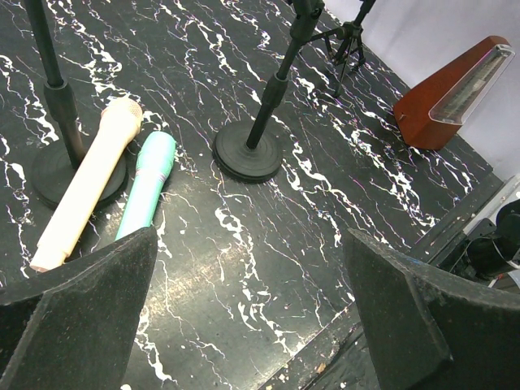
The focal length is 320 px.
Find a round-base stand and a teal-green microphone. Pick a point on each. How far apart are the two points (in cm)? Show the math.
Round-base stand: at (248, 166), depth: about 46.2 cm
Teal-green microphone: at (156, 158), depth: about 39.8 cm
Gap across the image: about 11.4 cm
Depth gap = 46.2 - 39.8 = 6.4 cm
Distance = sqrt(gap across the image^2 + depth gap^2) = sqrt(11.4^2 + 6.4^2) = 13.1 cm
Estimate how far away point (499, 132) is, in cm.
65.3
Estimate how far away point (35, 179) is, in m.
0.368
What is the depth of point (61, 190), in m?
0.366
